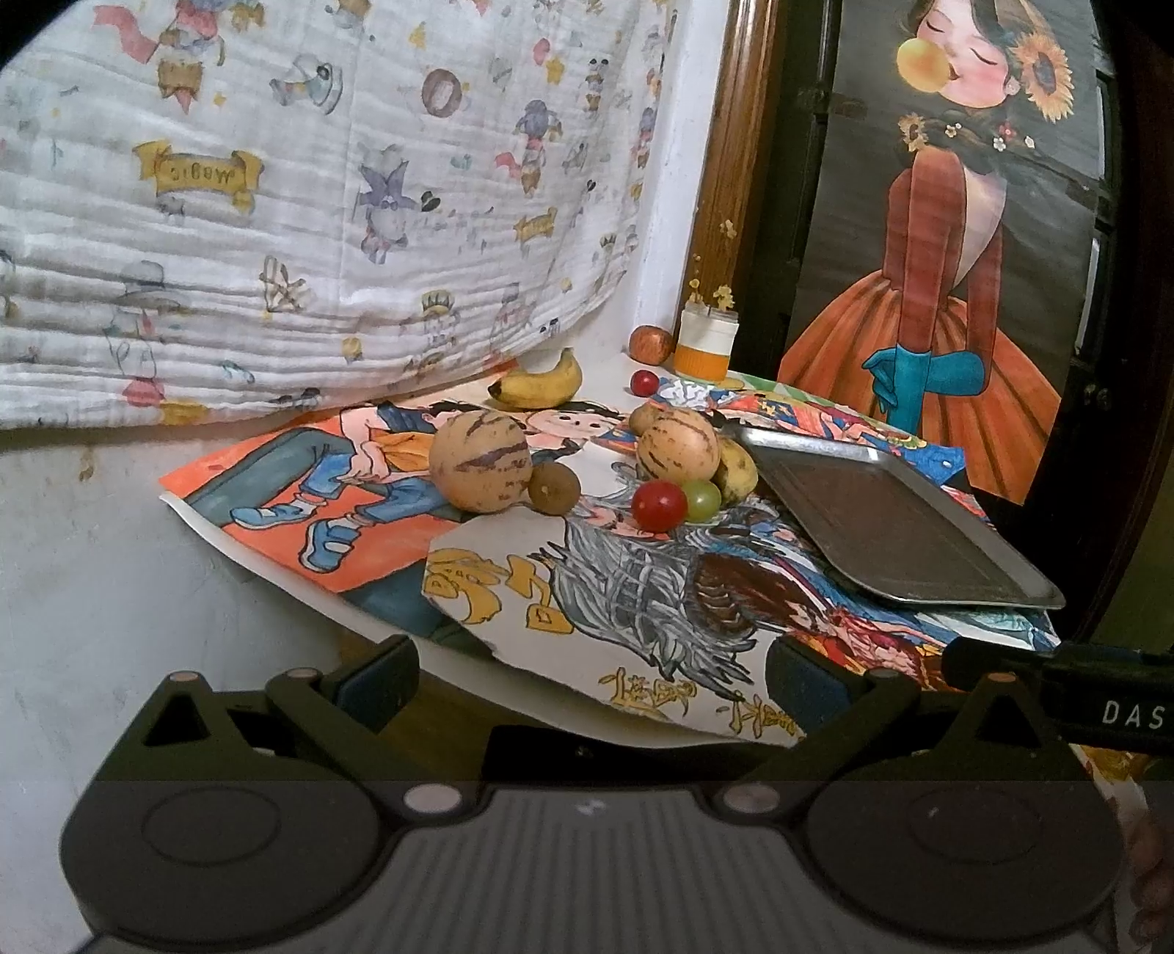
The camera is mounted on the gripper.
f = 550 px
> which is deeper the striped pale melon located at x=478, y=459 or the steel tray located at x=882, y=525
The steel tray is deeper.
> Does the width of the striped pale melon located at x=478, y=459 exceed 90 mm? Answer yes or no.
no
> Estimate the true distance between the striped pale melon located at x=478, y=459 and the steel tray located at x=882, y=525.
It comes to 302 mm.
